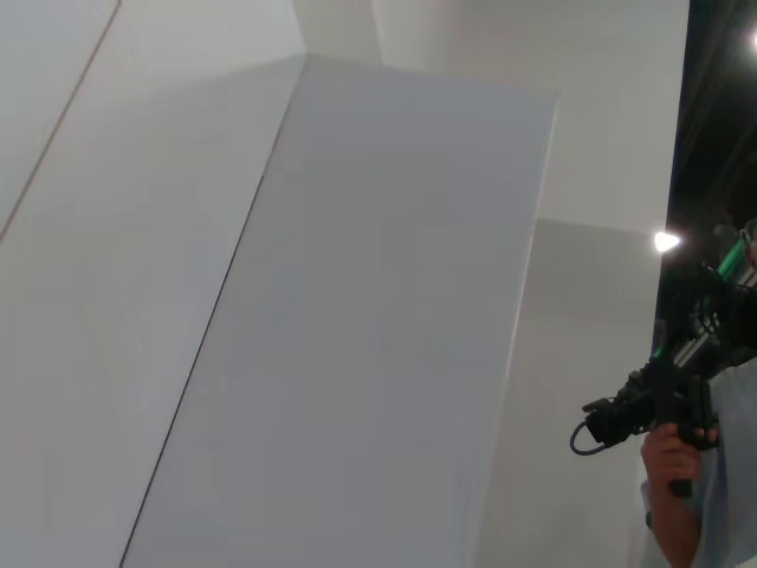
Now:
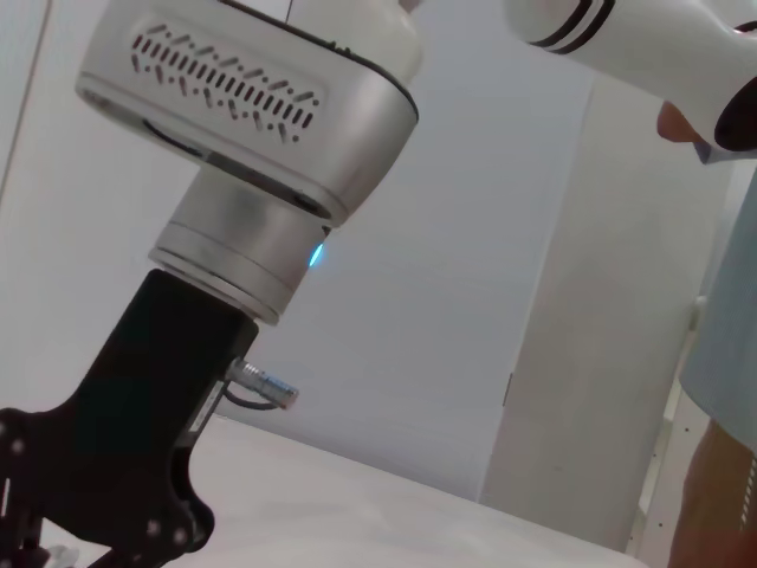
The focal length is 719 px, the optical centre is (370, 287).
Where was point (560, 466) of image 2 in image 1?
out of view
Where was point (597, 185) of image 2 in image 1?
[511, 491]
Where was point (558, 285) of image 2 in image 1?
out of view
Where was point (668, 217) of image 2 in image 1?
[583, 525]
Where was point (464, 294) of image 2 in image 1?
out of view
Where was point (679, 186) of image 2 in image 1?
[589, 492]
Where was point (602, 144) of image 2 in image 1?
[511, 450]
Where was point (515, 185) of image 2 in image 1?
[431, 510]
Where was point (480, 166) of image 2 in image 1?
[395, 489]
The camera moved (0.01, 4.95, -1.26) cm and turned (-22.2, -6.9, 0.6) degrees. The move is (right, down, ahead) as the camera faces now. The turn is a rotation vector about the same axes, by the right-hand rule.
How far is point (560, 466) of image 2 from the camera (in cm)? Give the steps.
In image 1: out of view, so can't triangulate
Estimated depth: about 186.4 cm
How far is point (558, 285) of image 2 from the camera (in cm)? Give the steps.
In image 1: out of view, so can't triangulate
Estimated depth: about 179.5 cm
